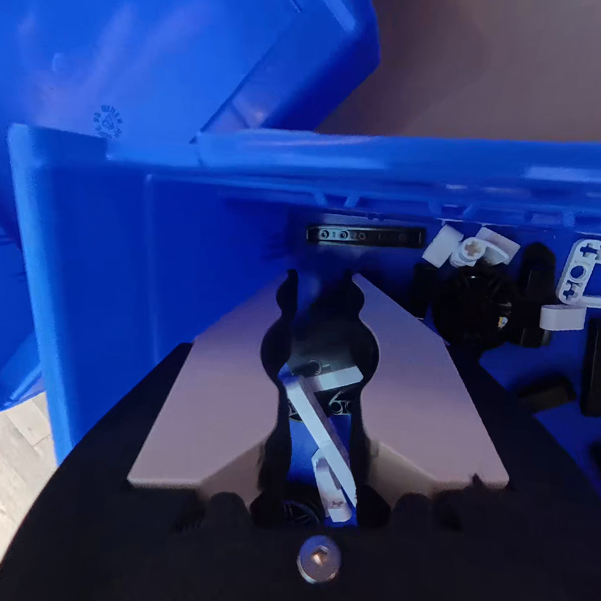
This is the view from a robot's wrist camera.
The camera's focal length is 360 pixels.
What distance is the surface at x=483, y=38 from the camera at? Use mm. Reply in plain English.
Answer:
Seen from the camera, the surface at x=483, y=38 lies at a depth of 121 millimeters.
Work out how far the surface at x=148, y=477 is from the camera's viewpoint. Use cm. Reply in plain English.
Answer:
The surface at x=148, y=477 appears at a camera distance of 7 centimeters.
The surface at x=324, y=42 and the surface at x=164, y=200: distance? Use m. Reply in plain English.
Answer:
The Euclidean distance from the surface at x=324, y=42 to the surface at x=164, y=200 measures 0.05 meters.
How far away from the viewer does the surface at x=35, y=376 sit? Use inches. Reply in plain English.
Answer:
The range from the camera to the surface at x=35, y=376 is 6 inches.
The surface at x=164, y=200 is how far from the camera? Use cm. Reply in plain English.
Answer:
The distance between the lens and the surface at x=164, y=200 is 9 centimeters.
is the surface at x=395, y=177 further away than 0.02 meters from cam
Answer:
Yes
